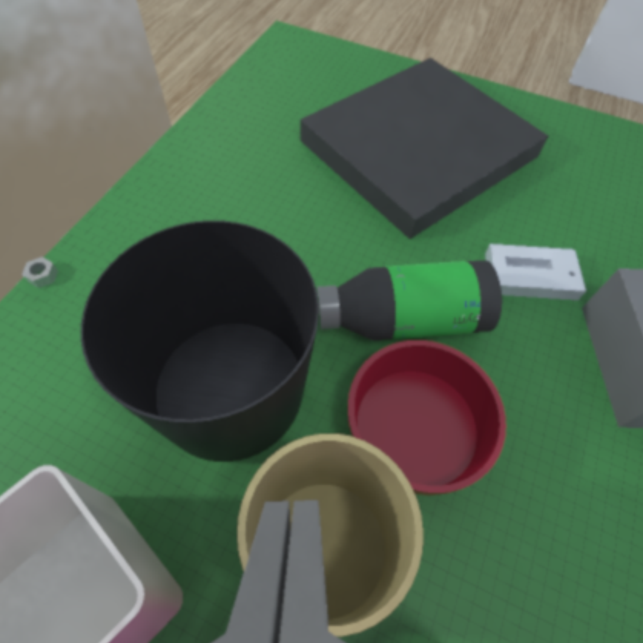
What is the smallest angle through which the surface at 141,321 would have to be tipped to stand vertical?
~5 deg.
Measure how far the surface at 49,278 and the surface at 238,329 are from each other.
~15 cm.
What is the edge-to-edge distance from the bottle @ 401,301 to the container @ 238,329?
~2 cm.
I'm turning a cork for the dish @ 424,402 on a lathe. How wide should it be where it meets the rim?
~9 cm.
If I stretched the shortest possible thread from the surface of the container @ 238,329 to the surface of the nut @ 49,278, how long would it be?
~12 cm.
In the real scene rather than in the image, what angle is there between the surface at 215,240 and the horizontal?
~86 deg.
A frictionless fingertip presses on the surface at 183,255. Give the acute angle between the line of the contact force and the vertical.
~85 deg.
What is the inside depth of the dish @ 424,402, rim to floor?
~3 cm.
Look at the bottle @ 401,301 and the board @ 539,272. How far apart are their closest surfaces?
~2 cm.
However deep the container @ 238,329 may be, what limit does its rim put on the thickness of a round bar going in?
~11 cm.
